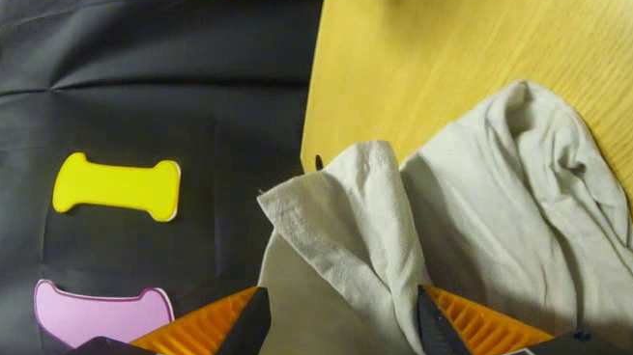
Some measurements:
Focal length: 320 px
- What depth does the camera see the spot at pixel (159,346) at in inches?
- 3.1 in.
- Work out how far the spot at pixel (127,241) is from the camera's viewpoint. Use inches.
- 17.0 in.
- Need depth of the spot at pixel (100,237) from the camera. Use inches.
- 16.5 in.
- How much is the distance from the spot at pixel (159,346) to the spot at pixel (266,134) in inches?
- 25.0 in.
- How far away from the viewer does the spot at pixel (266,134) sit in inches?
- 27.0 in.
